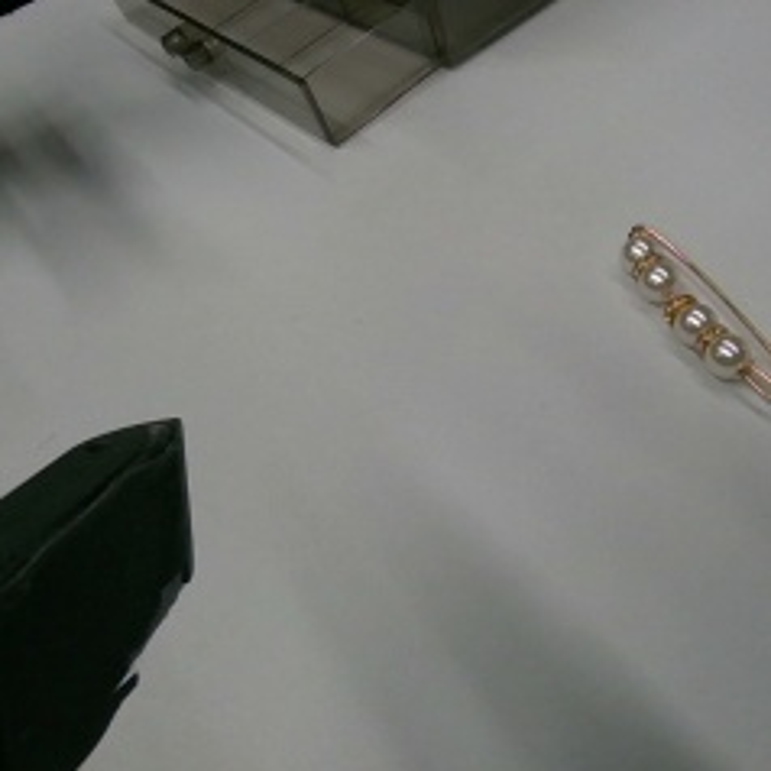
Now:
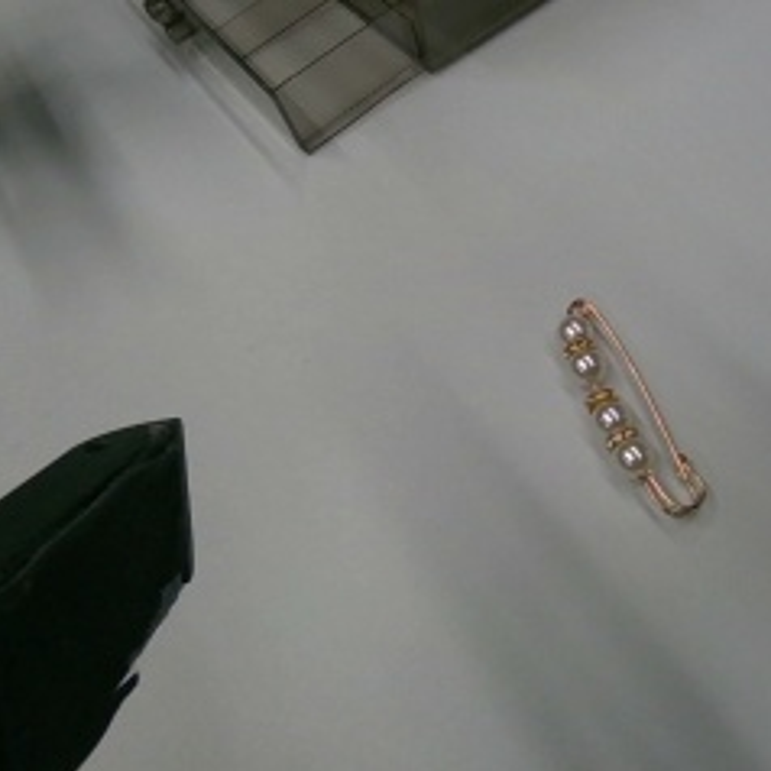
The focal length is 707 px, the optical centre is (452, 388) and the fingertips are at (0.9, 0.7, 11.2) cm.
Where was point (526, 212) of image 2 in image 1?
[566, 165]
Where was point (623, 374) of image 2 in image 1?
[697, 285]
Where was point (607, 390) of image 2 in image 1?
[686, 296]
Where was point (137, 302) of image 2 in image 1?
[170, 294]
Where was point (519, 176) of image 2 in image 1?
[553, 138]
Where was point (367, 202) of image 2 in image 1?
[400, 178]
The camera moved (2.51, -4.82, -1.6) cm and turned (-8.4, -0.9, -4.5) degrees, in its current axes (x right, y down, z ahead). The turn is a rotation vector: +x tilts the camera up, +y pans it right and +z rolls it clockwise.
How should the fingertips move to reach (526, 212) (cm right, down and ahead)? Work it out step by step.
In image 1: (566, 165)
Lens distortion: small
Without the rotation = (566, 165) rotated by (8.4, 0.9, 4.5) degrees = (607, 55)
Parallax in y = 55 - 212 = -157 px
Pixels from centre = 55 - 388 = -333 px
Depth = (focal length · move down - pixels from centre · move ahead) / parallax = (707 · (-4.82) - (-333) · (-1.6)) / (-157) = (-3407.74 - 532.8) / (-157) = -3940.54 / (-157) = 25.1 cm
Right of the camera = (x - centre x) · depth / focal length = (526 - 452) · 25.1 / 707 = 2.6 cm
Down from the camera = (y - centre y) · depth / focal length = (212 - 388) · 25.1 / 707 = -6.2 cm
From the fingertips = (right, down, depth) - fingertips = (2.6, -6.2, 25.1) - (0.9, 0.7, 11.2) = (1.7, -6.9, 13.9) cm
Between the fingers? no
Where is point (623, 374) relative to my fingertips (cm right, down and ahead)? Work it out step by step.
In image 1: (697, 285)
Lens distortion: small
Without the rotation = (697, 285) rotated by (8.4, 0.9, 4.5) degrees = (729, 196)
Parallax in y = 196 - 374 = -178 px
Pixels from centre = 196 - 388 = -192 px
Depth = (focal length · move down - pixels from centre · move ahead) / parallax = (707 · (-4.82) - (-192) · (-1.6)) / (-178) = (-3407.74 - 307.2) / (-178) = -3714.94 / (-178) = 20.9 cm
Right of the camera = (x - centre x) · depth / focal length = (623 - 452) · 20.9 / 707 = 5.1 cm
Down from the camera = (y - centre y) · depth / focal length = (374 - 388) · 20.9 / 707 = -0.4 cm
From the fingertips = (right, down, depth) - fingertips = (5.1, -0.4, 20.9) - (0.9, 0.7, 11.2) = (4.2, -1.1, 9.7) cm
Between the fingers? no
